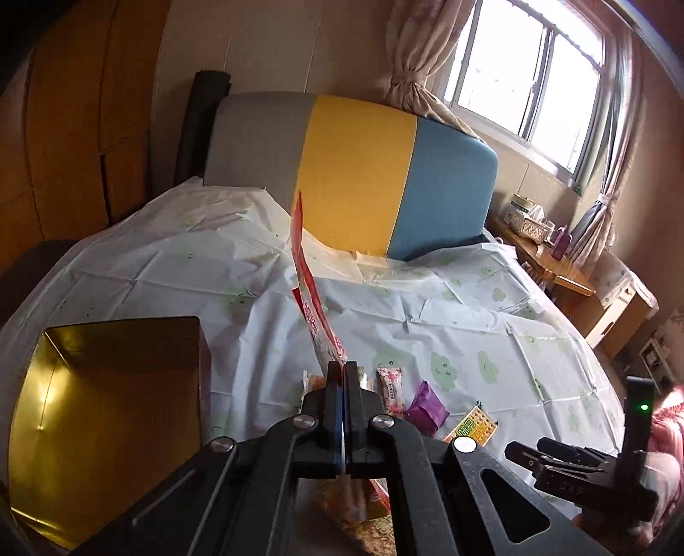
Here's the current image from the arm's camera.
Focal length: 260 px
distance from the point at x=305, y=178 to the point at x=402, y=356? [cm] ~72.0 centimetres.
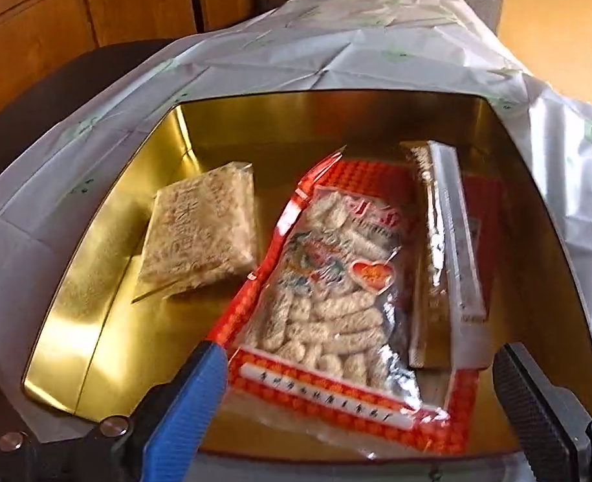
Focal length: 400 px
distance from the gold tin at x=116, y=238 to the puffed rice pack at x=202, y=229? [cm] ~6.9 centimetres.
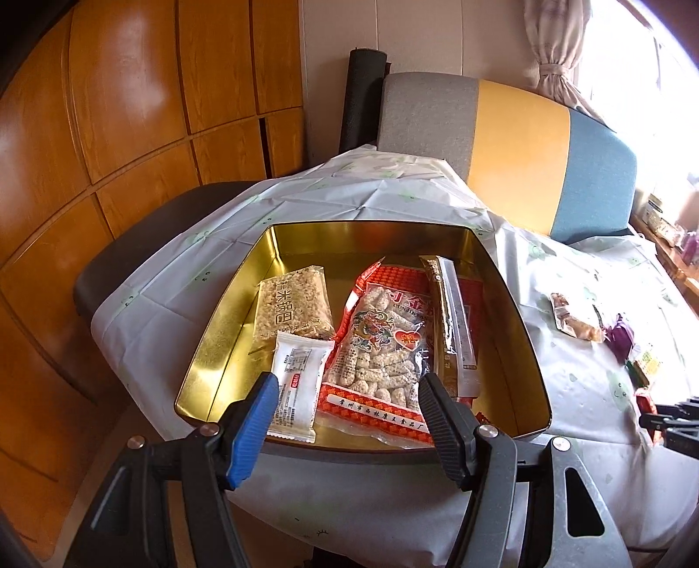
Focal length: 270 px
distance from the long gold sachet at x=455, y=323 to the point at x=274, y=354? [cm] ~17.1 centimetres.
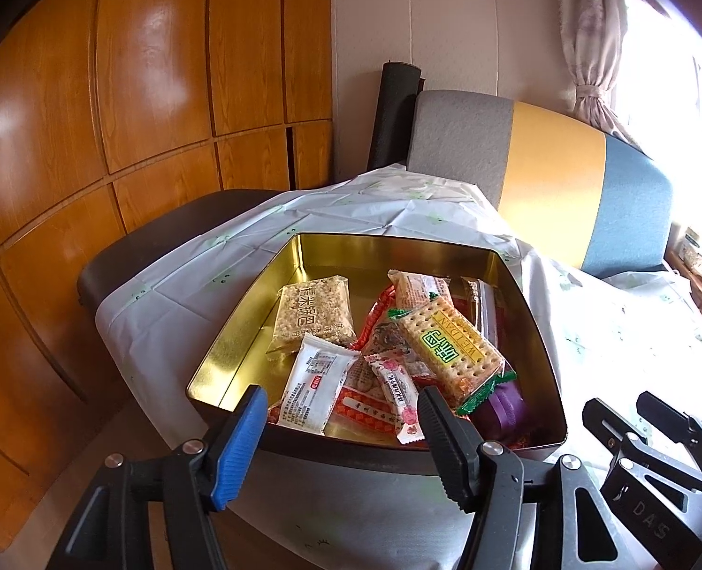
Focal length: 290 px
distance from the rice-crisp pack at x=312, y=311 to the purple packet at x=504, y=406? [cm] ~19.5 centimetres.
